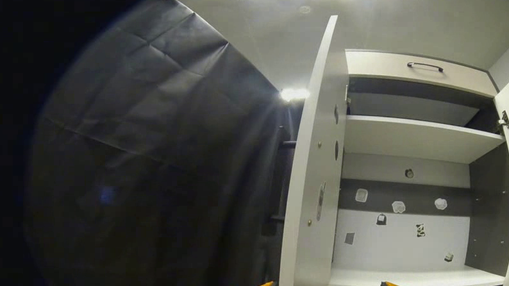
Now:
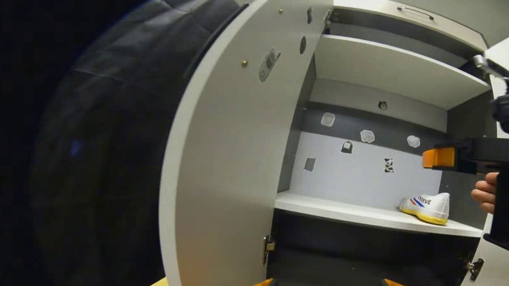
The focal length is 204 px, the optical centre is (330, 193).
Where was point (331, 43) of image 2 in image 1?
[356, 123]
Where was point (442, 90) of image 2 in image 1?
[461, 149]
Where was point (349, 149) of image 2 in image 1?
[383, 221]
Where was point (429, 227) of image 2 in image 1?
[460, 284]
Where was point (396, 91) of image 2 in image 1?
[419, 156]
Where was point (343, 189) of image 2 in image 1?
[382, 256]
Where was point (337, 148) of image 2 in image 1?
[373, 221]
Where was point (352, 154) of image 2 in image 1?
[386, 225]
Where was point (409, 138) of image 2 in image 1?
[436, 202]
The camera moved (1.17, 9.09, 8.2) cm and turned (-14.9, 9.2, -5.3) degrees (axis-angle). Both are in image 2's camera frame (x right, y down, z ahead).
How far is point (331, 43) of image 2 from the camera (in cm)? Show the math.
Same point in image 1: (356, 123)
Lens distortion: too large to triangulate
Estimated depth ~ 37.7 cm
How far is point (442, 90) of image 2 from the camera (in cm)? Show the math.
Same point in image 1: (461, 149)
Lens distortion: too large to triangulate
Estimated depth ~ 49.0 cm
